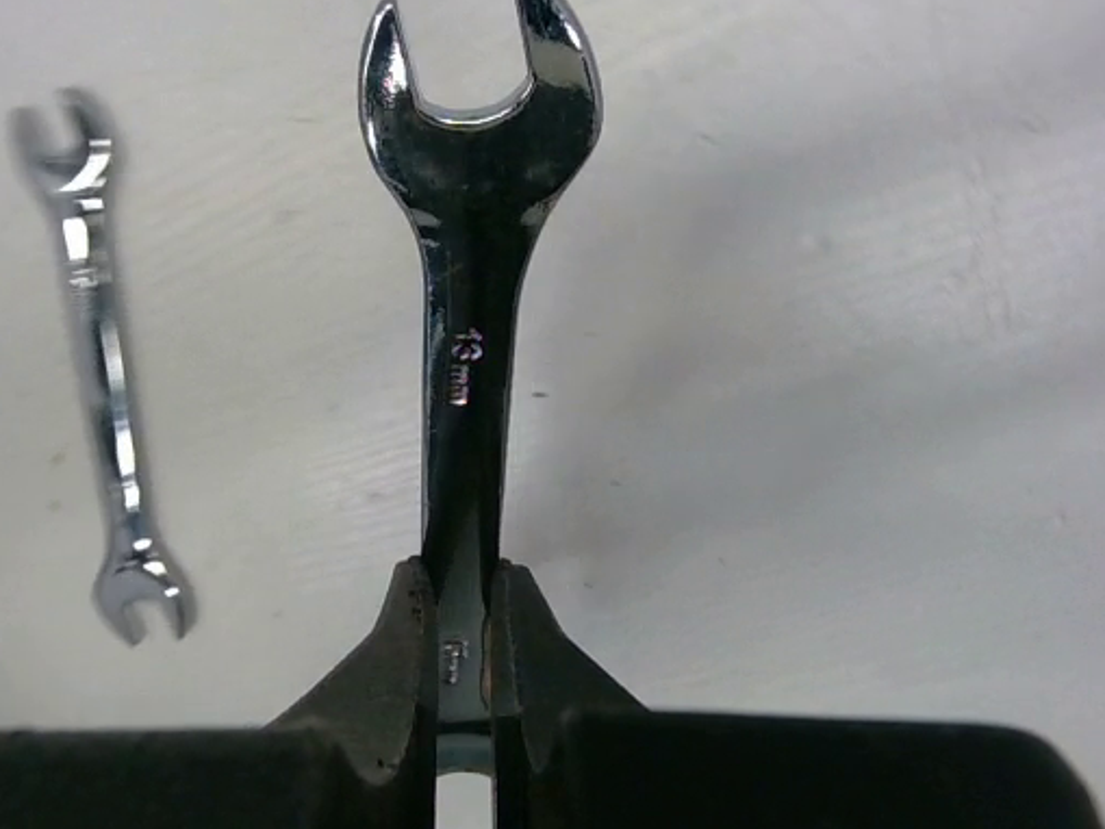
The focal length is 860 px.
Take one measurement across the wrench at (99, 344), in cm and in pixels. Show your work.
True size ≈ 12.3 cm
Endpoints: (64, 149), (145, 600)
Size in the image = sqrt((145 - 64)^2 + (600 - 149)^2) = 458 px
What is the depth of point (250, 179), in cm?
19.7
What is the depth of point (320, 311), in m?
0.204
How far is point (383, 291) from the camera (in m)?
0.199
